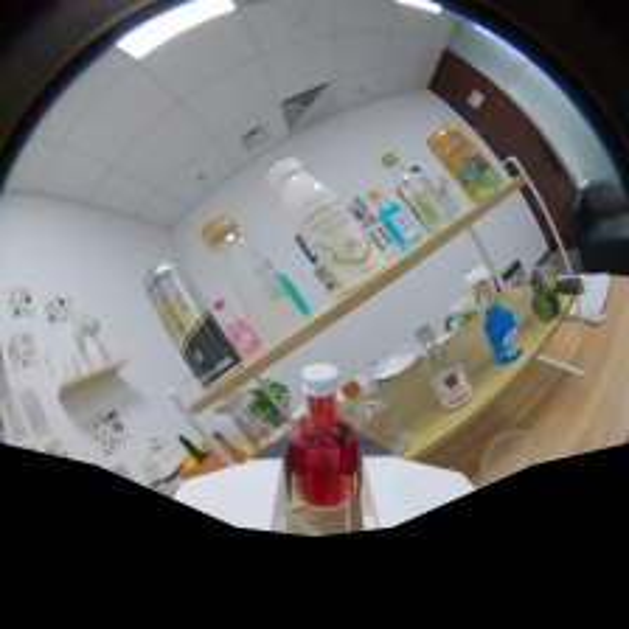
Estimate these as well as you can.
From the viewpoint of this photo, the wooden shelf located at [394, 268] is 19cm away.
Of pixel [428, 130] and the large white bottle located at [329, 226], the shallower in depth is the large white bottle located at [329, 226].
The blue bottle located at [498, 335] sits 21cm from the camera.
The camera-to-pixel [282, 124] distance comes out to 169cm.
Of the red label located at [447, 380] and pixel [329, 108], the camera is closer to the red label located at [447, 380].
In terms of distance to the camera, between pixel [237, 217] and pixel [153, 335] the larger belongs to pixel [237, 217].
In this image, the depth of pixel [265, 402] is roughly 139cm.
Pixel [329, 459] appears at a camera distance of 9cm.
